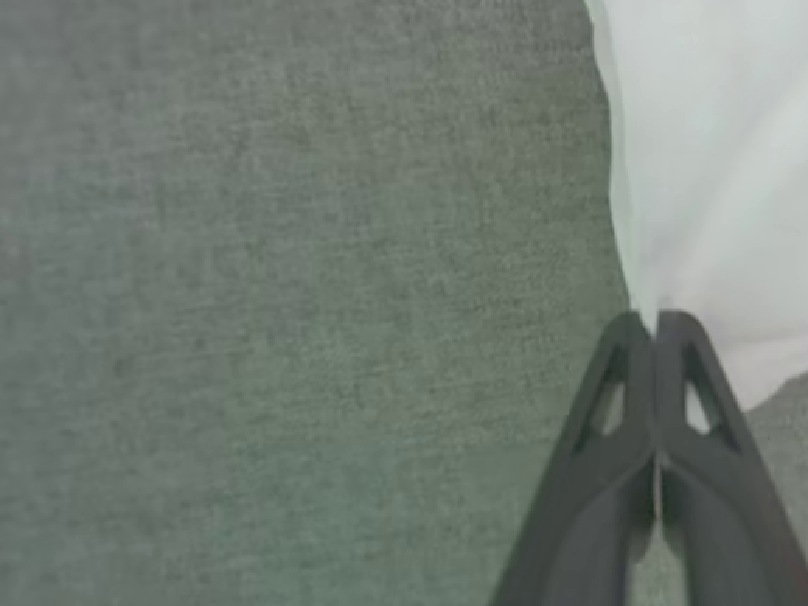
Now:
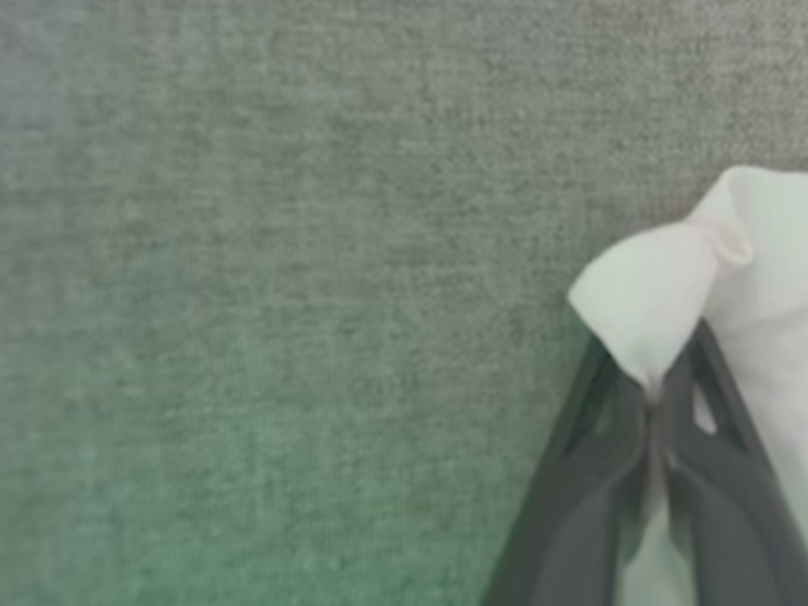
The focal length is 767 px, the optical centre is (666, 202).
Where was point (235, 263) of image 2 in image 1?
out of view
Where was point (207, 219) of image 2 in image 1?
out of view
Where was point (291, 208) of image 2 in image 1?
out of view
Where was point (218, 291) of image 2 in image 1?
out of view
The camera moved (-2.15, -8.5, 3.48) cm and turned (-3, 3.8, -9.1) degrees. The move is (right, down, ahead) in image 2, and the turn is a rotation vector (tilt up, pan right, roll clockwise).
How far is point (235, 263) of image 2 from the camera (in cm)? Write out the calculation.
Match in image 1: out of view, so can't triangulate
Depth by eye ~ 8.1 cm
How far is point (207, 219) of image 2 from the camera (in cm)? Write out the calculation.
Match in image 1: out of view, so can't triangulate
Depth by eye ~ 8.0 cm
